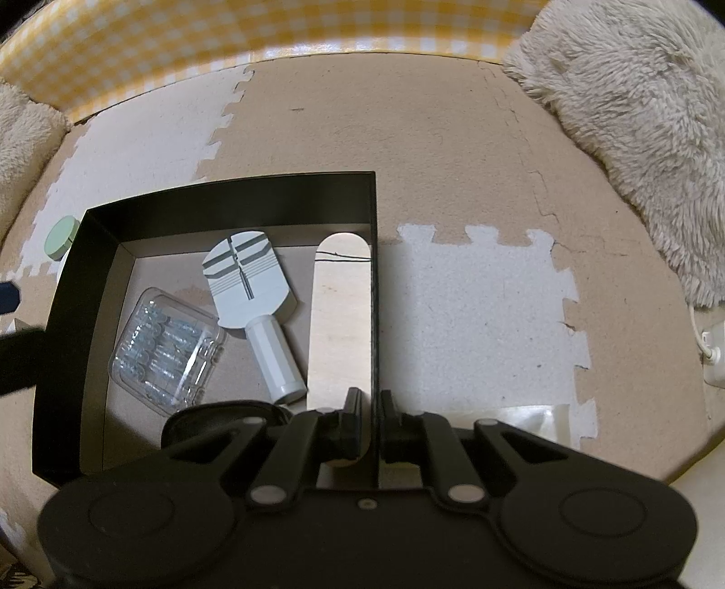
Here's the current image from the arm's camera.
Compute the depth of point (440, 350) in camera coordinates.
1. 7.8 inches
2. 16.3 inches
1. 7.8 inches
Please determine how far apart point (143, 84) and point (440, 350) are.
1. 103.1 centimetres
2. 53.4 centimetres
2. 53.4 centimetres
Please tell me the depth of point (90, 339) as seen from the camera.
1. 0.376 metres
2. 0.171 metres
2. 0.171 metres
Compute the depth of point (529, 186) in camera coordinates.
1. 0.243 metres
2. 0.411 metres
1. 0.243 metres
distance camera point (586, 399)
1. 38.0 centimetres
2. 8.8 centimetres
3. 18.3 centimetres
3. 18.3 centimetres
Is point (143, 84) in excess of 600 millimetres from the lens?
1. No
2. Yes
1. No
